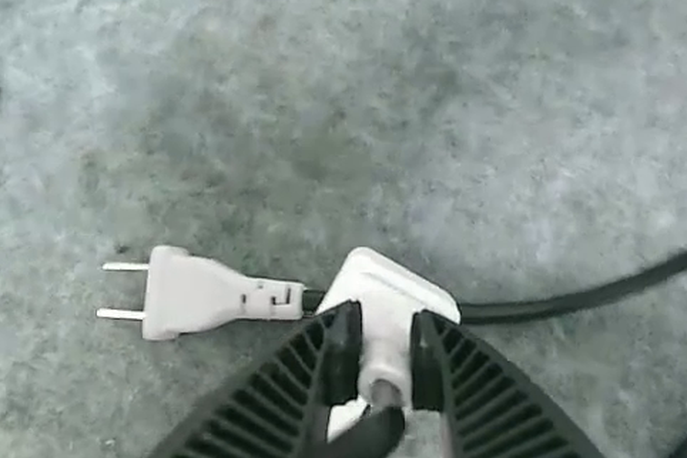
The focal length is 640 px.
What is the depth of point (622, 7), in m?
0.168
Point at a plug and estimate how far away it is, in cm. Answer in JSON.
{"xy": [194, 293], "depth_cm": 15.9}
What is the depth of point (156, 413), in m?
0.164
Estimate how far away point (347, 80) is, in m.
0.171
